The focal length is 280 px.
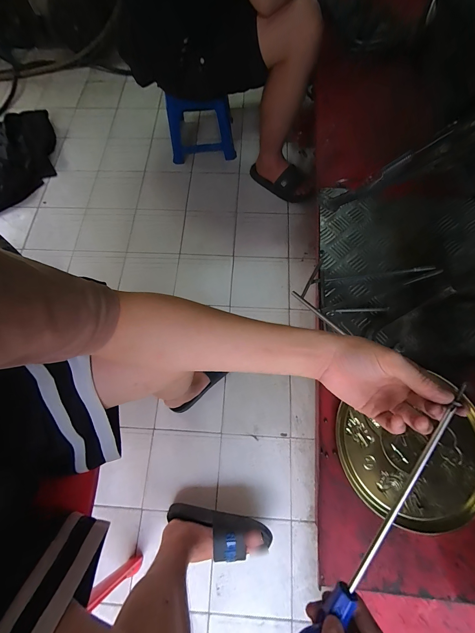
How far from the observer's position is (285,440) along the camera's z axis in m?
0.79

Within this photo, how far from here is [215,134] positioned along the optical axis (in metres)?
1.22

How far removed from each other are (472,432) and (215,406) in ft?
1.93

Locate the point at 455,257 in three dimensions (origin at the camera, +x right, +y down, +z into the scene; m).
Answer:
(0.496, -0.135, 0.630)

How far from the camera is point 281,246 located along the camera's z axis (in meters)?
1.05

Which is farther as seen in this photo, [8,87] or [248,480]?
[8,87]

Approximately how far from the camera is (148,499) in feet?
2.46

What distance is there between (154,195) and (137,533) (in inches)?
44.41

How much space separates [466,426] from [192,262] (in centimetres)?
87.3

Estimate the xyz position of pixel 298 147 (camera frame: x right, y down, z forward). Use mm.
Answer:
(263, -724, 1186)

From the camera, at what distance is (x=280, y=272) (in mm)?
979

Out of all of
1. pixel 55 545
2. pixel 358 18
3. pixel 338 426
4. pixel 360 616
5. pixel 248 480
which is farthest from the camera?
pixel 358 18

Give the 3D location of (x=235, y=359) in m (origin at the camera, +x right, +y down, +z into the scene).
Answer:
(-0.002, 0.048, 0.310)

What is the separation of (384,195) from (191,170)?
0.81 metres

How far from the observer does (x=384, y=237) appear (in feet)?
2.14

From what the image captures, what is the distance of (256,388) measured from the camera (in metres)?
0.84

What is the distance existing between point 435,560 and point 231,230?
0.99 m

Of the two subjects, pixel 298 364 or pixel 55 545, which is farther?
pixel 55 545

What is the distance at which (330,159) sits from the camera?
0.79m

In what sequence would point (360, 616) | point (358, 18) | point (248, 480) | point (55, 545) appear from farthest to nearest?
1. point (358, 18)
2. point (248, 480)
3. point (55, 545)
4. point (360, 616)

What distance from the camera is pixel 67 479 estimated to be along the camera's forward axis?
1.386 ft

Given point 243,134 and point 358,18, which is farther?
point 243,134

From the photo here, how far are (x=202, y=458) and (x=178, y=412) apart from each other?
0.479 ft
